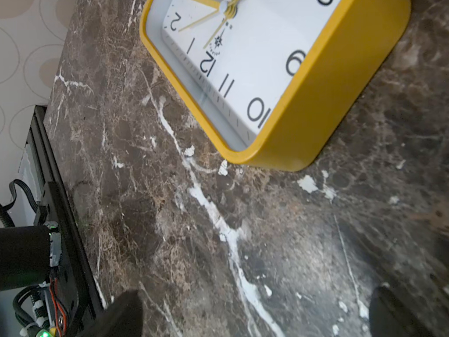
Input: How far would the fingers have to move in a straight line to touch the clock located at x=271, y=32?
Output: Approximately 0.116 metres
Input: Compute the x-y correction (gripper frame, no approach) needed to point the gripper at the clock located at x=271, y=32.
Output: Right by 0.008 metres and up by 0.065 metres
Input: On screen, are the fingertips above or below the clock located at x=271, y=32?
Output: Below
